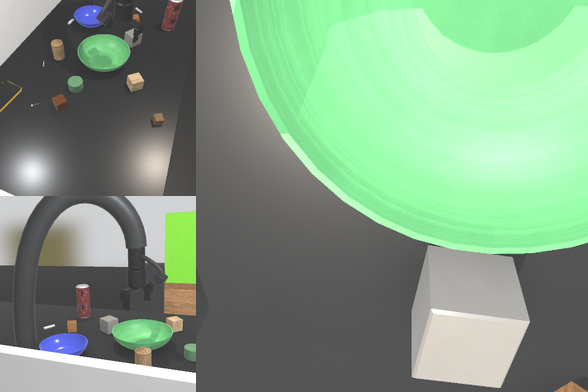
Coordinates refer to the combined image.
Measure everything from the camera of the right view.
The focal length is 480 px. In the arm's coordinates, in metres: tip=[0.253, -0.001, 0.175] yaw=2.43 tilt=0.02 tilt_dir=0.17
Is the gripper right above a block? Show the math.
Block: pixel (466, 318)
Going straight down, the gripper lands at: (412, 111)
Error right in the picture ≈ 0.024 m
Error up in the picture ≈ -0.084 m
Picture right, in the arm's axes = (cos(yaw), sin(yaw)) = (cos(2.43), sin(2.43)) = (-0.757, 0.653)
Picture up, in the arm's axes = (-sin(yaw), cos(yaw)) = (-0.653, -0.757)
Move = error right × picture right + error up × picture up = 0.024 × (-0.757, 0.653) + (-0.084) × (-0.653, -0.757) = (0.037, 0.079) m
Target = tip + move = (0.253, -0.001) + (0.037, 0.079) = (0.290, 0.078) m
Distance to move = √(0.037² + 0.079²) = 0.087 m
Lined up (within 0.02 m)? 0.087 ≥ 0.02, so no
